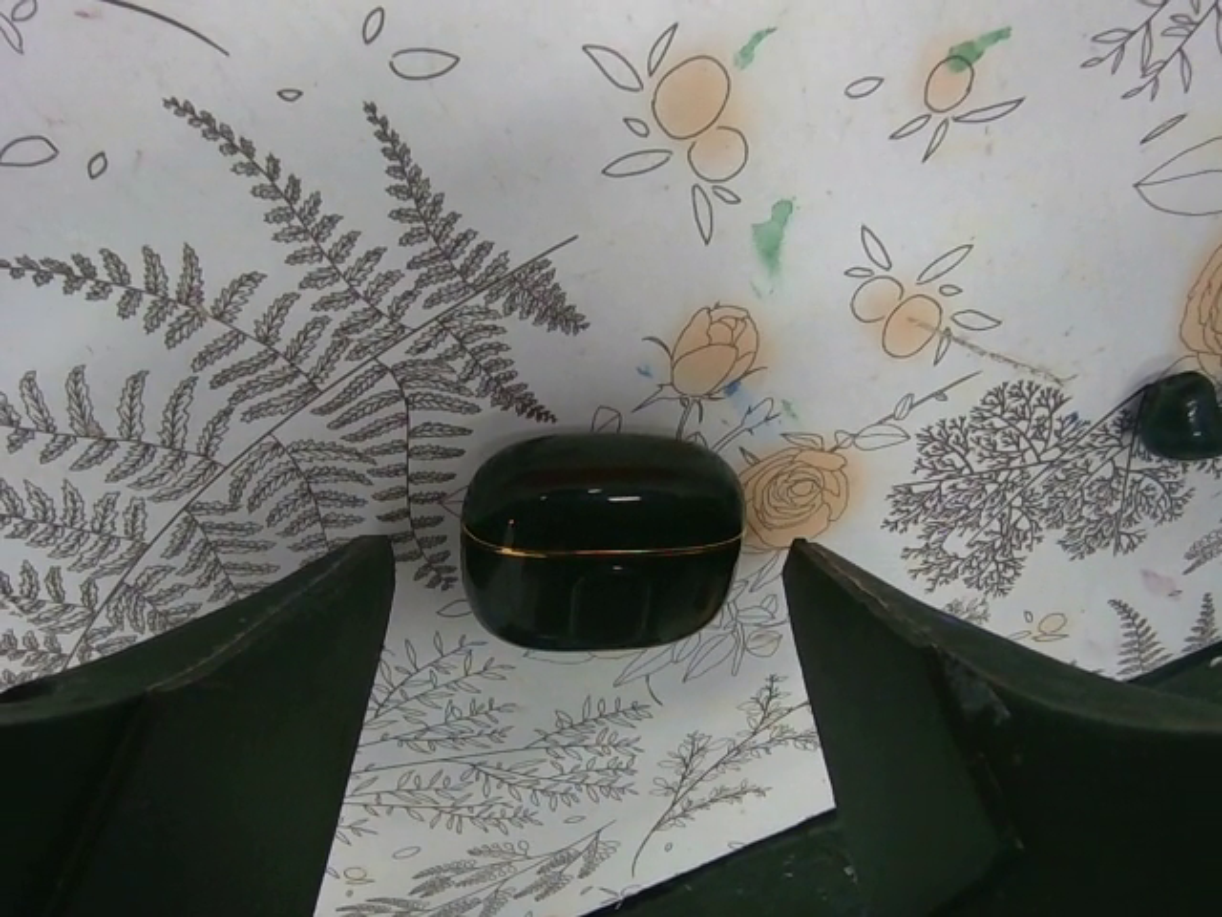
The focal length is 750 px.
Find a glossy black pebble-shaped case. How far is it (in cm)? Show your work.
Position in the image: (600, 535)
Endpoints: (463, 542), (739, 542)
Span in pixels = 739 − 463 = 276 px
True span ≈ 5.1 cm
Depth = focal length × true span ÷ span in pixels = 750 × 5.1 ÷ 276 = 13.9 cm
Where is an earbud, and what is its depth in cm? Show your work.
Position in the image: (1177, 415)
Endpoints: (1179, 373), (1179, 459)
Span in pixels = 459 − 373 = 86 px
True span ≈ 1.8 cm
Depth = focal length × true span ÷ span in pixels = 750 × 1.8 ÷ 86 = 15.7 cm
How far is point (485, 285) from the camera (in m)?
0.13
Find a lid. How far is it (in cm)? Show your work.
Position in the image: (569, 491)
Endpoints: (466, 492), (741, 492)
Span in pixels = 741 − 466 = 275 px
True span ≈ 5.0 cm
Depth = focal length × true span ÷ span in pixels = 750 × 5.0 ÷ 275 = 13.6 cm
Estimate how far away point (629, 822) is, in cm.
21.3
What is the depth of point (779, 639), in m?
0.18
